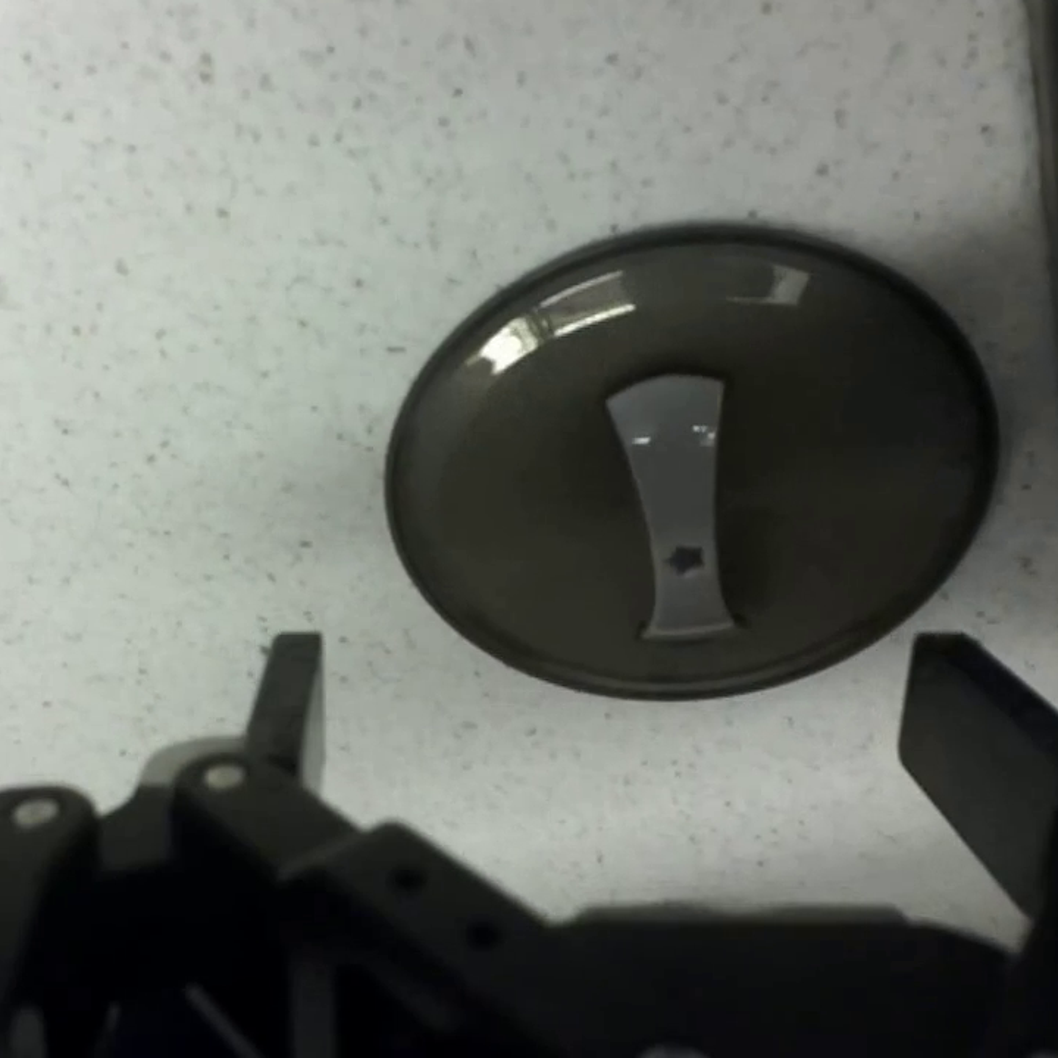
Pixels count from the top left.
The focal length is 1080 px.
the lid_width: 110mm
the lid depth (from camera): 192mm
